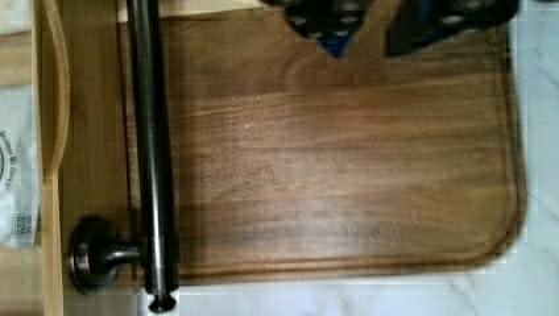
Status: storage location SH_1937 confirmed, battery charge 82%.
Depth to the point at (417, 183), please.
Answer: 31.7 cm
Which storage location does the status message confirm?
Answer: SH_1937
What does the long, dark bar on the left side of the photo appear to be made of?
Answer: Dark metal
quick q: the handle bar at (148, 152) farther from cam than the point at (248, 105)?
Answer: No
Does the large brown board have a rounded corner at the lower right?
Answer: Yes, the lower right corner of the board is rounded.
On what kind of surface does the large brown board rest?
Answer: The board rests on a pale, marble-like surface.
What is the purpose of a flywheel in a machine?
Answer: A flywheel stores rotational energy and helps to keep the speed of the machine steady.
